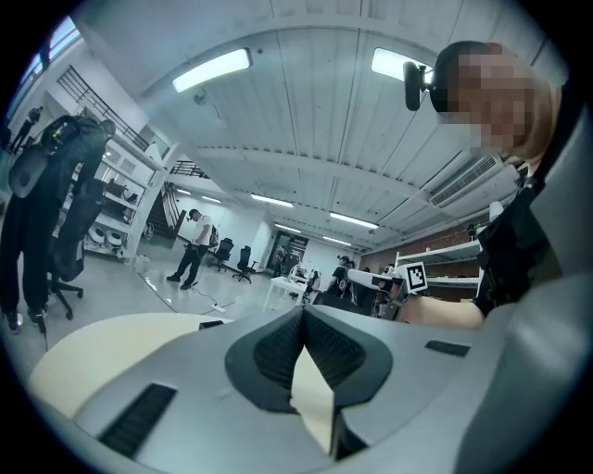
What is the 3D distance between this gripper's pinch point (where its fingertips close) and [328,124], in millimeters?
2046

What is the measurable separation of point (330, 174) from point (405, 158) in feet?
3.783

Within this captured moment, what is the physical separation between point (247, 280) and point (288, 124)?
4.328m

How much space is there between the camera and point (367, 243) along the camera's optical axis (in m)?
4.729

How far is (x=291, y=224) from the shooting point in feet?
16.262

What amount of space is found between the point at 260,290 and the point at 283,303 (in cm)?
84.1

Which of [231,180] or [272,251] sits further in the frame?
[272,251]

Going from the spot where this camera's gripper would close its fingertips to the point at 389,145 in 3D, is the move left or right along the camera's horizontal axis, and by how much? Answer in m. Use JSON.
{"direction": "right", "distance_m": 1.176}

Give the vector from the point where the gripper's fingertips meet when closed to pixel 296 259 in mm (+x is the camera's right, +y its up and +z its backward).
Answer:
(-87, -826, -4735)

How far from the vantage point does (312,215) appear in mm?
4451

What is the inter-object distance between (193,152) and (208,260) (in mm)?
3522

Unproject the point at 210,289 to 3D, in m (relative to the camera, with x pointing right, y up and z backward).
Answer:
(-1.911, -1.198, -2.657)

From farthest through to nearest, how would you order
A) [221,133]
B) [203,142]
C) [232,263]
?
[232,263] > [203,142] > [221,133]

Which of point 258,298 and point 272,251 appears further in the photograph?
point 272,251

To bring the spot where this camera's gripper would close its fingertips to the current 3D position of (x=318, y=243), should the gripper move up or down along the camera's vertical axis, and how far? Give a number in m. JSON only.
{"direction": "down", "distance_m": 0.245}

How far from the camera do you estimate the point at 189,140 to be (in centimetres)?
233.0

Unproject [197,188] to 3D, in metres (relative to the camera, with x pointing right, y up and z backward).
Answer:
(-3.692, 1.707, -4.367)

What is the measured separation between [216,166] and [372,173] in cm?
373.0

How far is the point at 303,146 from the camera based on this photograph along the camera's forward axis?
201.1cm

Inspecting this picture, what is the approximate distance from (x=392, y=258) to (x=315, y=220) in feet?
9.360

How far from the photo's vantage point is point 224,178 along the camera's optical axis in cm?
384.2

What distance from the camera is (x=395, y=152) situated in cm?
149.7

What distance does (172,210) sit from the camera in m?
4.558

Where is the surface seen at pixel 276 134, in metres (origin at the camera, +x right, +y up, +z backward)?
(-0.337, 1.557, -1.891)

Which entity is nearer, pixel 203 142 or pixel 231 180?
pixel 203 142

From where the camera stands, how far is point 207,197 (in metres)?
4.650

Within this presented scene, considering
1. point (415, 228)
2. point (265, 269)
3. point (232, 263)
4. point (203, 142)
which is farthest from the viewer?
point (265, 269)
